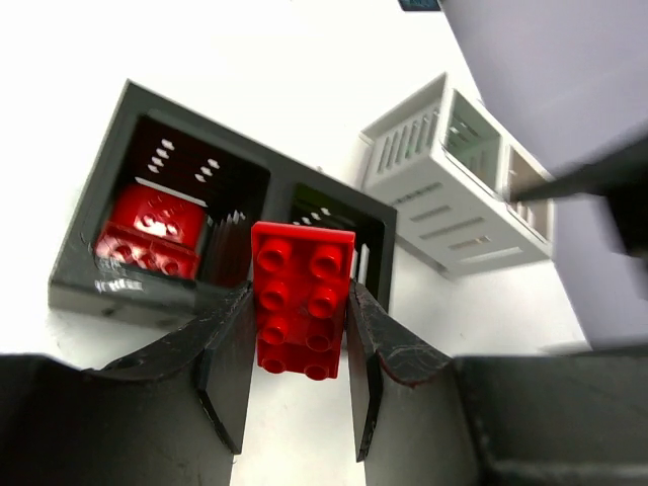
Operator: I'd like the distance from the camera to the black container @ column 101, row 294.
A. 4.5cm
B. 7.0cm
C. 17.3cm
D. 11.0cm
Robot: C. 17.3cm
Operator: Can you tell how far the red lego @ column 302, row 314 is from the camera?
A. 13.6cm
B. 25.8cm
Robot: A. 13.6cm
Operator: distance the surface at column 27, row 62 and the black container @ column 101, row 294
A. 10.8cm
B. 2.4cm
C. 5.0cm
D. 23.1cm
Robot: D. 23.1cm
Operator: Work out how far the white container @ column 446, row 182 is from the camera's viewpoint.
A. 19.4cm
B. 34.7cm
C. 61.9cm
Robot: B. 34.7cm
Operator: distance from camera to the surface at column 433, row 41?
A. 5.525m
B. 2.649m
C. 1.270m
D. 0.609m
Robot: D. 0.609m
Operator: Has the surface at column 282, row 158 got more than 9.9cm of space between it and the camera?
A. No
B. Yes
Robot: B. Yes
